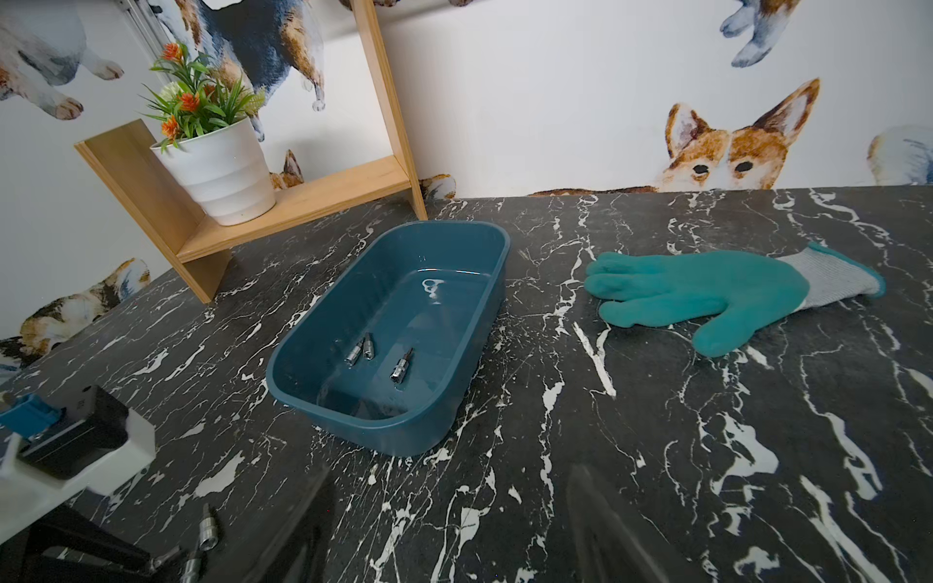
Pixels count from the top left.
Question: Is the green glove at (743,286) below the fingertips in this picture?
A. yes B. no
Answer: B.

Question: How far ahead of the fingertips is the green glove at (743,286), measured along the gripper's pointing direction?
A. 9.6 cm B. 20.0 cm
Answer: B.

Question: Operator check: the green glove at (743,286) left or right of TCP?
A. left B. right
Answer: B.

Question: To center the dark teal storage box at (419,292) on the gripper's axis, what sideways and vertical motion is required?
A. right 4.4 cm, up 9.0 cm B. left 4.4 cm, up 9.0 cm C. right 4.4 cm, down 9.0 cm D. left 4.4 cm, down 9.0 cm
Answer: D.

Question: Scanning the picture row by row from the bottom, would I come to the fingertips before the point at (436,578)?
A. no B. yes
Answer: A.

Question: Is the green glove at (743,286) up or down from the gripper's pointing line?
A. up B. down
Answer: B.

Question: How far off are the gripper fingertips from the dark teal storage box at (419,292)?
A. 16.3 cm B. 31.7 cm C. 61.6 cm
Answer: B.

